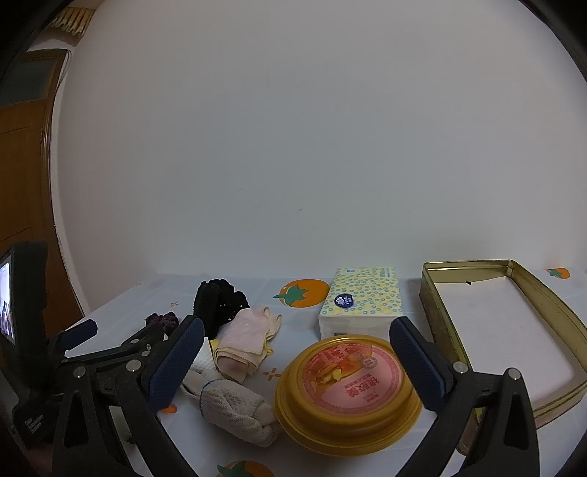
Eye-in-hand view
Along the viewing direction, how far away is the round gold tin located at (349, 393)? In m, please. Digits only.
0.128

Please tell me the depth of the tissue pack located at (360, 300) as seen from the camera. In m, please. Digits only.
0.241

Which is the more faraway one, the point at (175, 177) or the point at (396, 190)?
point at (175, 177)

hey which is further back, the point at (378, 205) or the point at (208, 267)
point at (208, 267)

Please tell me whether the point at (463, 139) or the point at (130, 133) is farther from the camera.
point at (130, 133)

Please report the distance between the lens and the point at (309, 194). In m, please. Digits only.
0.384

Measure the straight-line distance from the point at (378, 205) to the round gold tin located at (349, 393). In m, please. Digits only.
0.305

